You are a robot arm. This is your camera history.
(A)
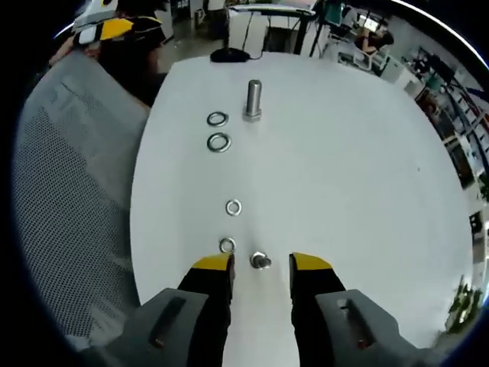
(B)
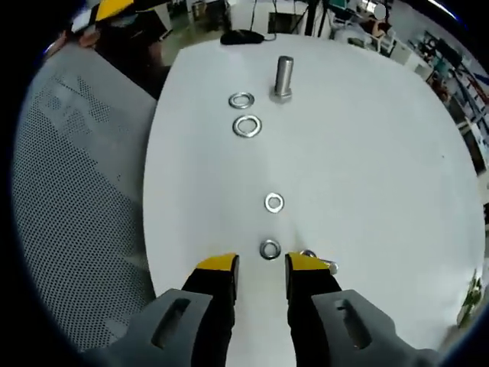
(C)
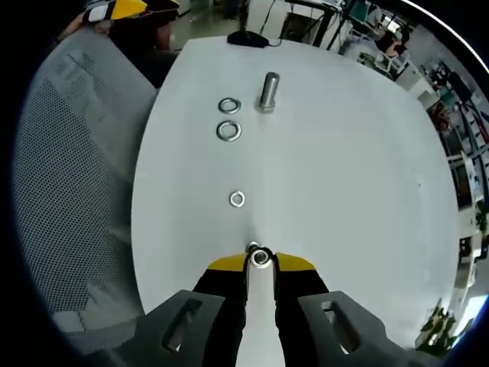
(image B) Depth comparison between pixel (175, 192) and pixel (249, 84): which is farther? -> Pixel (249, 84)
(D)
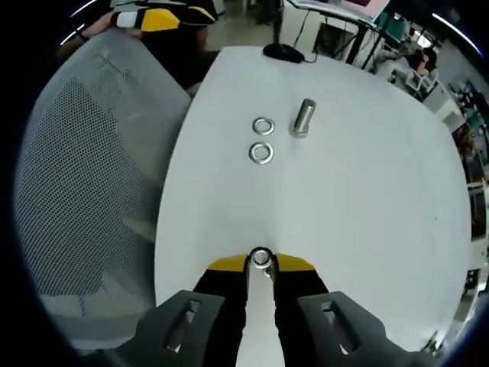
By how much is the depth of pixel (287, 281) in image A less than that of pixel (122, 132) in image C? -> 2.5 cm
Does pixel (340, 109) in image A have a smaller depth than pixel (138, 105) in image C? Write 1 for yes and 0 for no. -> 0
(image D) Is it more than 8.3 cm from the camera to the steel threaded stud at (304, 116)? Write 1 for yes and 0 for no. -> 1
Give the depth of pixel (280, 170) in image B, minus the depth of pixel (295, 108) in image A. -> -10.5 cm
